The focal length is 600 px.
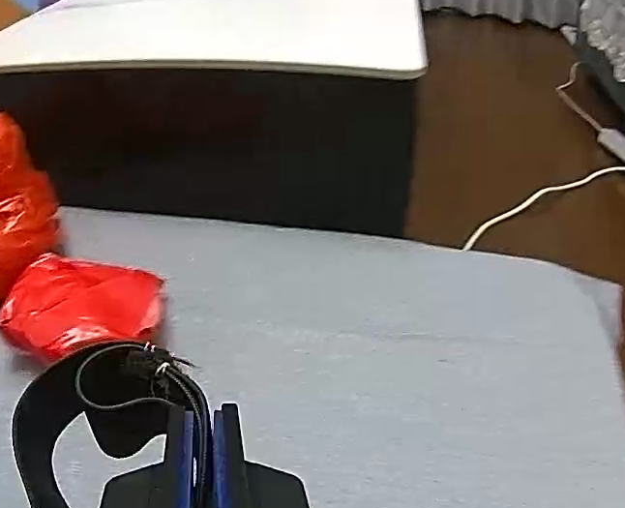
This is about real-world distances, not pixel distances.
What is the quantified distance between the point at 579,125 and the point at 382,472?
1255mm

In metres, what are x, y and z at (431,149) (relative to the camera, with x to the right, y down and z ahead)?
(0.232, -0.200, 1.123)

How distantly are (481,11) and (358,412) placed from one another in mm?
2068

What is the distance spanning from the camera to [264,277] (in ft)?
1.000

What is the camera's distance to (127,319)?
24.6 centimetres

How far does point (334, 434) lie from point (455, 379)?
6.2cm

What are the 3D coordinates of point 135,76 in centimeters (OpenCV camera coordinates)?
(-9.2, -9.6, 29.8)

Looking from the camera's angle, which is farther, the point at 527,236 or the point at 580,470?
the point at 527,236

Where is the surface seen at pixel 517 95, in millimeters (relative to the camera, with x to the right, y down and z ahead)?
(519, -391, 1387)

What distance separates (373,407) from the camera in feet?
0.792

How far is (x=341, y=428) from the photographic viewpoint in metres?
0.233

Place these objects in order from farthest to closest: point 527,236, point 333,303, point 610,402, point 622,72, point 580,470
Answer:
point 622,72, point 527,236, point 333,303, point 610,402, point 580,470

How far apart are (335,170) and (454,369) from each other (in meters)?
0.122

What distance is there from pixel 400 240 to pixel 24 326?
0.666 ft

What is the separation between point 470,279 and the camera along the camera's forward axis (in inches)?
12.16

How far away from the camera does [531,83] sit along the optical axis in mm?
1465

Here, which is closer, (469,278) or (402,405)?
(402,405)

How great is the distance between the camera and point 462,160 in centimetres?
109.1

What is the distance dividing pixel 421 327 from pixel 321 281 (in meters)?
0.057

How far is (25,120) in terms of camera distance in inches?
12.68

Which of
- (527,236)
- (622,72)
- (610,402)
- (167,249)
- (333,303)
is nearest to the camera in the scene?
(610,402)

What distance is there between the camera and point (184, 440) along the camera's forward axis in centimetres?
10.3

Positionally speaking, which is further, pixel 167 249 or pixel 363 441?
pixel 167 249
